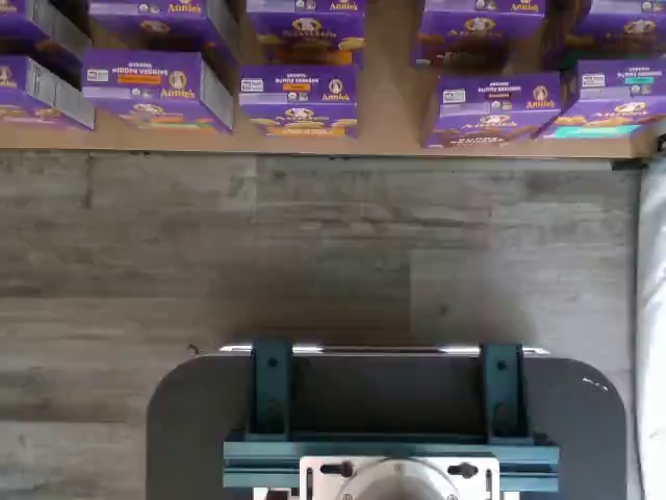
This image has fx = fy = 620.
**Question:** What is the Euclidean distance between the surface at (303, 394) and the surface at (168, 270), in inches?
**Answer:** About 17.1 inches.

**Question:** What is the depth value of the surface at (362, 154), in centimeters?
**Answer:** About 92.5 centimeters.

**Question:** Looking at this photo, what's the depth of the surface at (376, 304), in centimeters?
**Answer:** About 99.7 centimeters.

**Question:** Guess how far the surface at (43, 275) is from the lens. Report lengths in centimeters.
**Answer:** About 102.0 centimeters.

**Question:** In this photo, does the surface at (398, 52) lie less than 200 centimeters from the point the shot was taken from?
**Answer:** Yes.

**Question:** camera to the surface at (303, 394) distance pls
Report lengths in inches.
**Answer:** About 26.5 inches.

